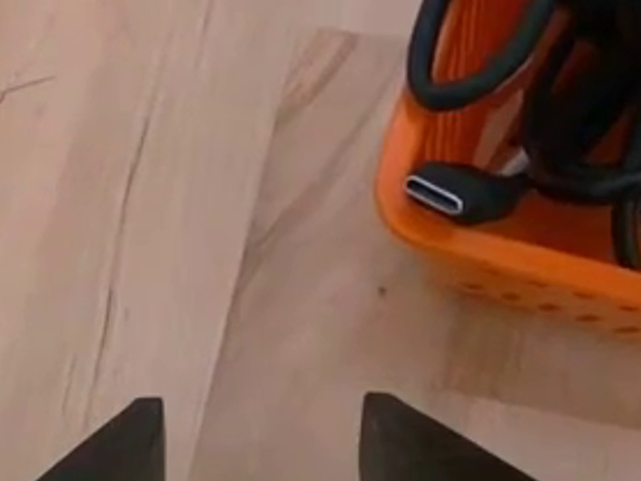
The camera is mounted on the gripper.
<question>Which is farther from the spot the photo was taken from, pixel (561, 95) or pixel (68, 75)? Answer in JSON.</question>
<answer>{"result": "pixel (68, 75)"}</answer>
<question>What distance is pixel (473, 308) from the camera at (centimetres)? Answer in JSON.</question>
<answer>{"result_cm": 16.2}</answer>
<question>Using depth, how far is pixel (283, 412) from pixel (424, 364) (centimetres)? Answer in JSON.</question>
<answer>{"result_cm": 3.1}</answer>
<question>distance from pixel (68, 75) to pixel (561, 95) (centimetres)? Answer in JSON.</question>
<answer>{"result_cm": 11.1}</answer>
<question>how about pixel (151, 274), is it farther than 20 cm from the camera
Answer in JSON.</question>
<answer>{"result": false}</answer>
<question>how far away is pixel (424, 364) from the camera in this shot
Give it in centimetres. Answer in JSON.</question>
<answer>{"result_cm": 15.8}</answer>
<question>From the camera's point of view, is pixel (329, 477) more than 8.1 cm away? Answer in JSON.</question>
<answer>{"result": true}</answer>
